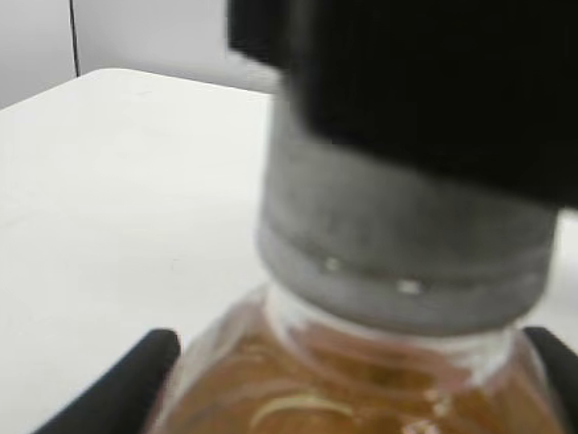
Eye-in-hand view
Who's closer to the camera, pixel (103, 46) or pixel (65, 289)? Reply in plain English. Between pixel (103, 46) and pixel (65, 289), the one more in the foreground is pixel (65, 289).
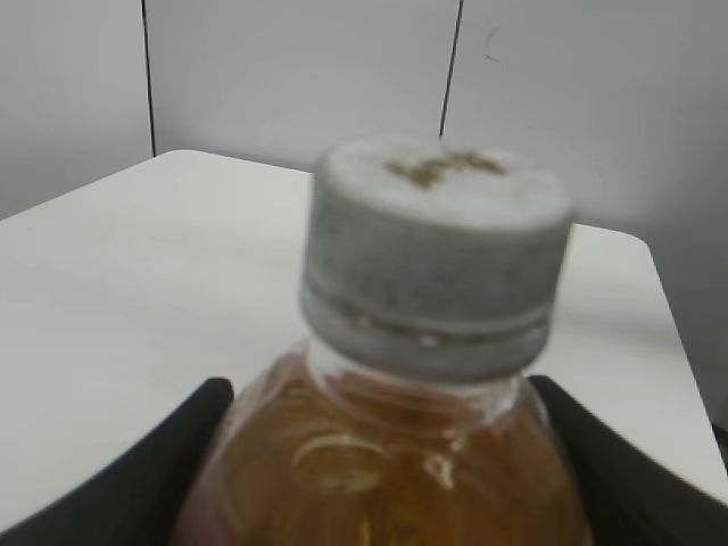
Who's closer to the camera, pixel (634, 205) or pixel (692, 491)? Reply in plain English. Between pixel (634, 205) and pixel (692, 491), the one more in the foreground is pixel (692, 491).
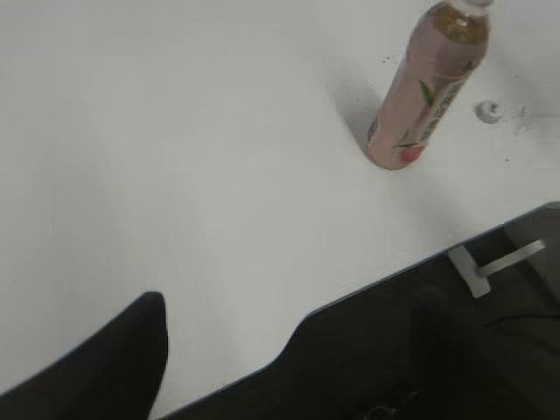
Who's closer to the camera, pixel (249, 237) or pixel (502, 91)? Reply in plain English. Between pixel (249, 237) and pixel (502, 91), the one more in the foreground is pixel (249, 237).
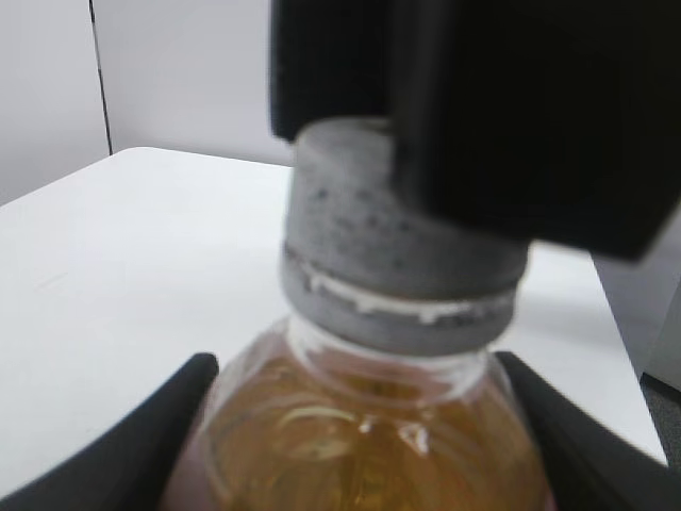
Who's closer to the camera, pixel (90, 80) or pixel (43, 424)? Reply in plain English. Between pixel (90, 80) and pixel (43, 424), the one more in the foreground is pixel (43, 424).
